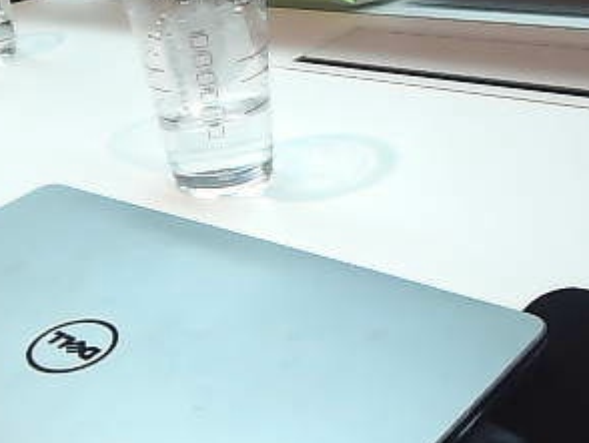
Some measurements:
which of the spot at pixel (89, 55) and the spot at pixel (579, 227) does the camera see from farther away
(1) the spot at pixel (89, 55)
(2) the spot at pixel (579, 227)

1

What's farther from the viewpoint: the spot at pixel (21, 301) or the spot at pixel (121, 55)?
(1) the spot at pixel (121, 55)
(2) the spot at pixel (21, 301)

1

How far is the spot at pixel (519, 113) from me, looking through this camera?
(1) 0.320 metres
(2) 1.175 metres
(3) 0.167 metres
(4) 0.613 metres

4

